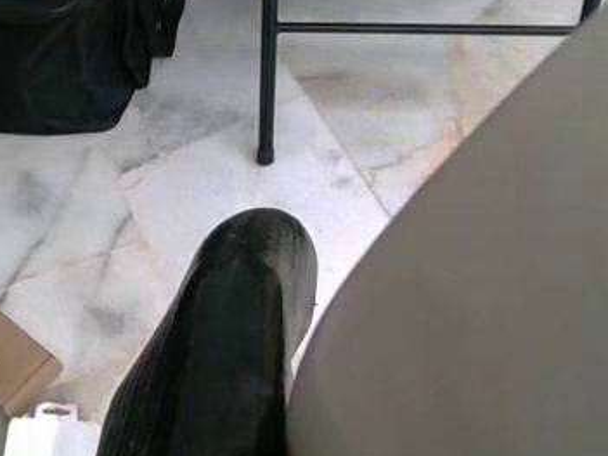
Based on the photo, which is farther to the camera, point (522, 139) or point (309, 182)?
point (309, 182)

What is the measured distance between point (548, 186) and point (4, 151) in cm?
92.2

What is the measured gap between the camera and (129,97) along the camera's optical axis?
0.931m

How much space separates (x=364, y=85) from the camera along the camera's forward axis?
3.219 ft

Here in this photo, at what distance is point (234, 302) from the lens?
7.9 cm

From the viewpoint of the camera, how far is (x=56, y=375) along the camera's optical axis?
2.391 feet

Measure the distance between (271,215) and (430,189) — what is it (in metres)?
0.039

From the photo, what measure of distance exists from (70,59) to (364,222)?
1.315 feet

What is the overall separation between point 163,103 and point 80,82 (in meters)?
0.133

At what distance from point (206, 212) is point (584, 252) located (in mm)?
810

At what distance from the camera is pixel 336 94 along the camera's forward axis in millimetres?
970

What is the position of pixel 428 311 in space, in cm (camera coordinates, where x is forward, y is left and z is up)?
(7.1, -1.2, -0.8)

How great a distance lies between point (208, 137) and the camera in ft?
3.009

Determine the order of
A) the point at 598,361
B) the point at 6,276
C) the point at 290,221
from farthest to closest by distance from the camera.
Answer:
1. the point at 6,276
2. the point at 290,221
3. the point at 598,361

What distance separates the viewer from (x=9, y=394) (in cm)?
69.2

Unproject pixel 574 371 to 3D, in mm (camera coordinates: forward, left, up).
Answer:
(64, -23, -13)

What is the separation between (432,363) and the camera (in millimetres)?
69

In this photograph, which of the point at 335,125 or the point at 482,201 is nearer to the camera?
the point at 482,201

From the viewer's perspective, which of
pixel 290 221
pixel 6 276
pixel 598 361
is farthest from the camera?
pixel 6 276

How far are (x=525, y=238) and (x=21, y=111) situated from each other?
0.892 m

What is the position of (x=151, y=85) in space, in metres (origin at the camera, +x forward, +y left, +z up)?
(0.955, 0.211, 0.197)

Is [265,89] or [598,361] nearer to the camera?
[598,361]

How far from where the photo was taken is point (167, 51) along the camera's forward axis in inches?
38.44
